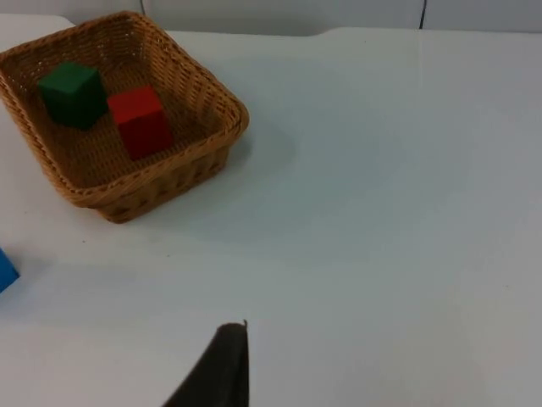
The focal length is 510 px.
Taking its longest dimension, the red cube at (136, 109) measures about seven centimetres.
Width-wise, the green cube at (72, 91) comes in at seven centimetres.
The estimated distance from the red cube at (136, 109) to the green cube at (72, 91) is eight centimetres.
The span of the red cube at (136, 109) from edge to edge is five centimetres.
